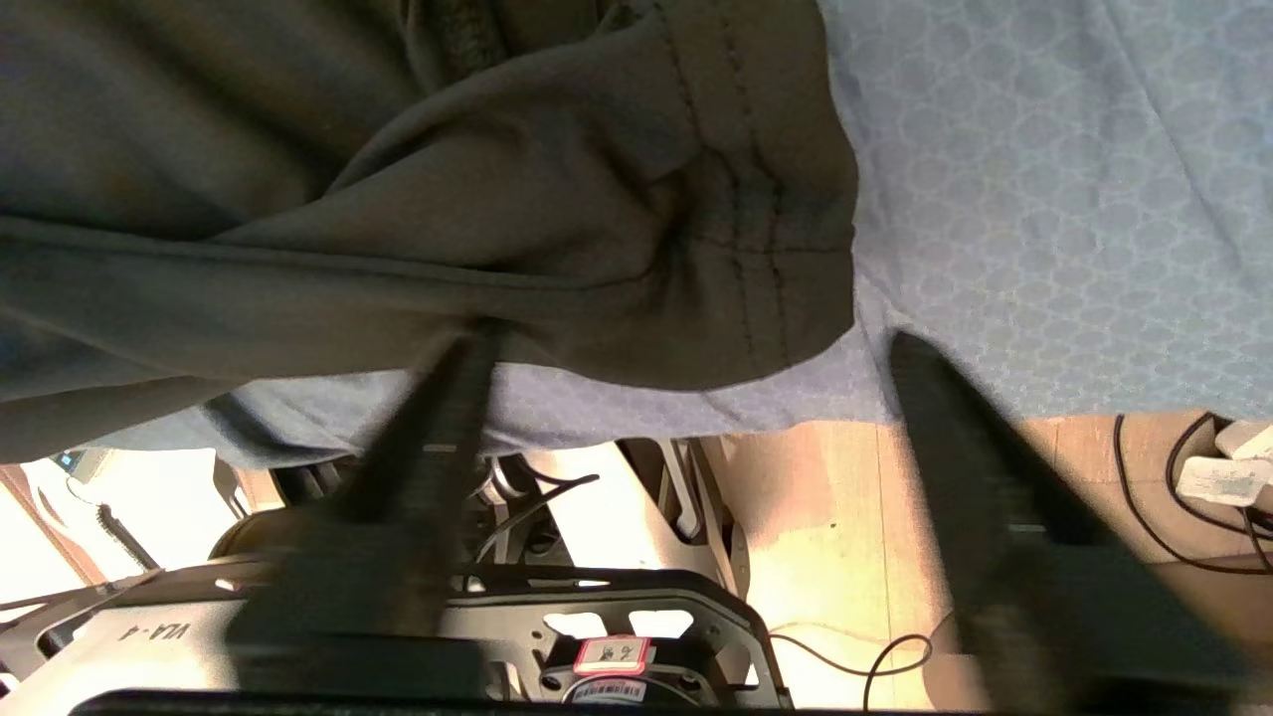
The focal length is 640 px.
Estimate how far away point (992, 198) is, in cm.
12.9
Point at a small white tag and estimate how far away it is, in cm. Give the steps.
Location: (612, 654)
Edge pixels: (578, 656), (646, 654)
Span in pixels = √((646 - 578)² + (656 - 654)²) = 68 px
Actual span ≈ 3.8 cm
Depth = focal length × actual span / span in pixels = 640 × 3.8 / 68 = 35.8 cm
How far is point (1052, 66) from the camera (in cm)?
11.2
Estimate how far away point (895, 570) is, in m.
0.885
